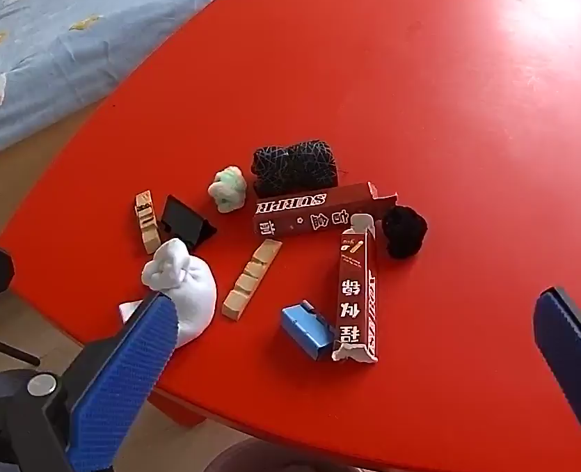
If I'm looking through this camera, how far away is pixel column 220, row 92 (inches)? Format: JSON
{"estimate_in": 15.3}
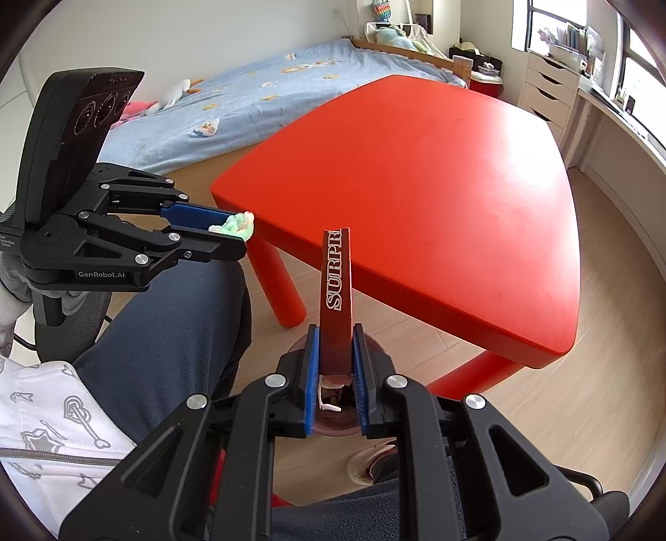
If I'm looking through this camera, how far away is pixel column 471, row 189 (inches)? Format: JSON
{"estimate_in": 11.3}
